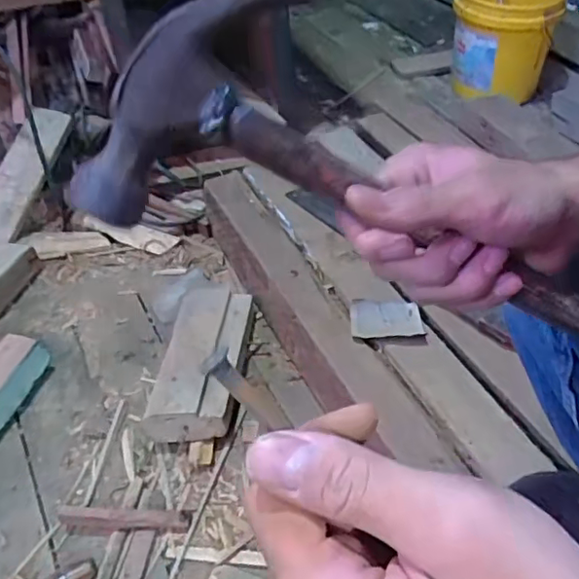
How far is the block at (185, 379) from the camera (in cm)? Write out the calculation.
Edges: (225, 286), (179, 443)
Real size ~ 24.2 cm
Apparent size = sqrt((225 - 179)**2 + (443 - 286)**2) = 164 px
Focal length ~ 580 px
Distance = focal length * real size / apparent size = 580 * 24.2 / 164 = 85.6 cm
